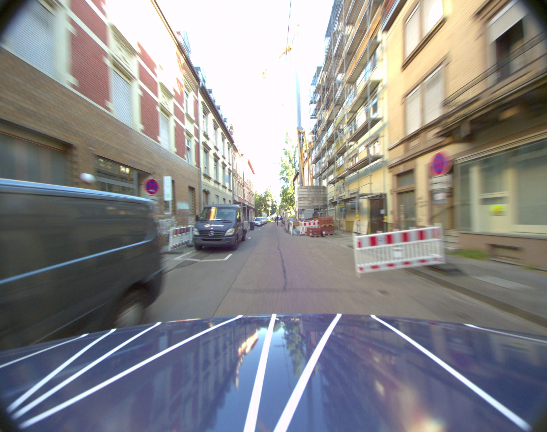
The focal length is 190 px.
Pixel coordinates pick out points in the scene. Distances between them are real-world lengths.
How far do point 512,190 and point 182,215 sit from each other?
14228 mm

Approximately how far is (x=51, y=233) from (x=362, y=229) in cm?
1414

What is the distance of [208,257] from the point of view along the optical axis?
829cm

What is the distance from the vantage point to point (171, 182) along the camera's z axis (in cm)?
1109

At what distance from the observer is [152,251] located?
2932 millimetres

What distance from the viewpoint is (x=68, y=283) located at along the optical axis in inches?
67.0

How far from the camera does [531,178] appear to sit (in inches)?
203

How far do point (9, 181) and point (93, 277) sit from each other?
5.12 m

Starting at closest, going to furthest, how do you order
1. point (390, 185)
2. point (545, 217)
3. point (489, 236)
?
point (545, 217) < point (489, 236) < point (390, 185)

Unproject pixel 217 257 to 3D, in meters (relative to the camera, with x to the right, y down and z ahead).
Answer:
(-2.44, 1.70, 8.23)

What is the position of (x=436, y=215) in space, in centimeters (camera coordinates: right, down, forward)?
(633, -9, 750)

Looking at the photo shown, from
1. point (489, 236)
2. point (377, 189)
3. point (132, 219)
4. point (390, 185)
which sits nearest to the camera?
point (132, 219)

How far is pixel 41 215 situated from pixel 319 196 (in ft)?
60.3

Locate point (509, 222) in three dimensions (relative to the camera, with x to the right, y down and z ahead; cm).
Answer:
(679, 12, 555)

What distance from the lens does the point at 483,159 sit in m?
5.56

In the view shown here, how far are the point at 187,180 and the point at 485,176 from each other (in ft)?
47.5

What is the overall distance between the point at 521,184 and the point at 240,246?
1103 centimetres

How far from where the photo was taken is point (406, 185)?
9.20m

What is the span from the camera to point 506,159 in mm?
5560

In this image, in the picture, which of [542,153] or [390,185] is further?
[390,185]

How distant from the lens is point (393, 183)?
384 inches

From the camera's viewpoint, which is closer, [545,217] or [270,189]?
[545,217]

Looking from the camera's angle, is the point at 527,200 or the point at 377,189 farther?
the point at 377,189
